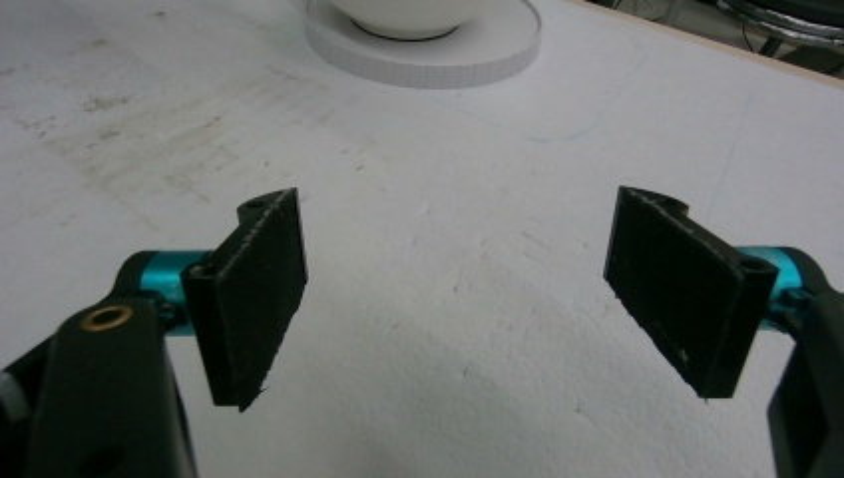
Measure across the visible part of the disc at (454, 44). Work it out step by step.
True size ≈ 14.8 cm
Edge pixels: (311, 44), (538, 44)
Apparent size = 538 − 311 = 227 px
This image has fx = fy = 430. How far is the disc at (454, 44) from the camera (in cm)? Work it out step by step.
Depth = focal length × true size ÷ apparent size = 430 × 14.8 ÷ 227 = 28.0 cm
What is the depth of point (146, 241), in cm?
17.0
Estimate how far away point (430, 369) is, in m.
0.14
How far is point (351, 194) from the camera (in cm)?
19.7
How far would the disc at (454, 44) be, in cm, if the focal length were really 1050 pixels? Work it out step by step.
Depth = focal length × true size ÷ apparent size = 1050 × 14.8 ÷ 227 = 68.5 cm
